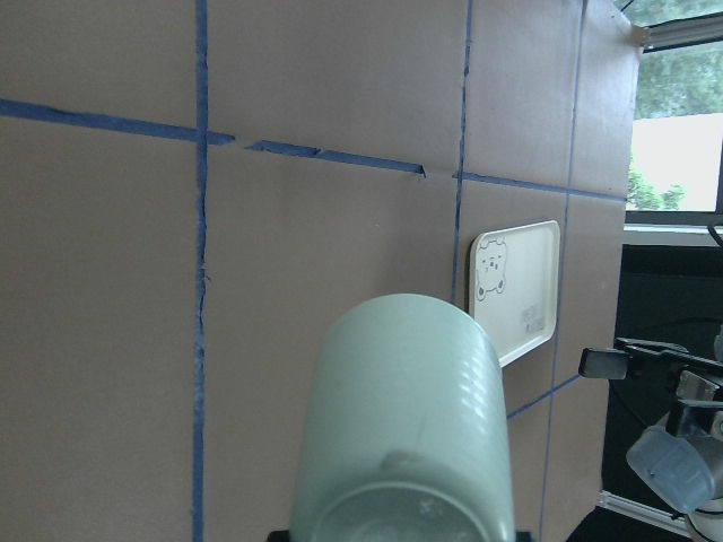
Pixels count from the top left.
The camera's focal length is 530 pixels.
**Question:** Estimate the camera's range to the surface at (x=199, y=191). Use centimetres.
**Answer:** 42.3 cm

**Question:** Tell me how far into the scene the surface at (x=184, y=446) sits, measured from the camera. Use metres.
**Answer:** 0.435 m

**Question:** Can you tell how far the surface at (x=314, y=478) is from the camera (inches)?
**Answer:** 5.9 in

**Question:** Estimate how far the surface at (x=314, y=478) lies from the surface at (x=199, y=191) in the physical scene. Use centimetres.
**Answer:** 32.2 cm

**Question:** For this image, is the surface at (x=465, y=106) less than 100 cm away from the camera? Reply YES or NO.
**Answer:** YES

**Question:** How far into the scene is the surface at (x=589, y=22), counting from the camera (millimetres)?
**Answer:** 1015 mm

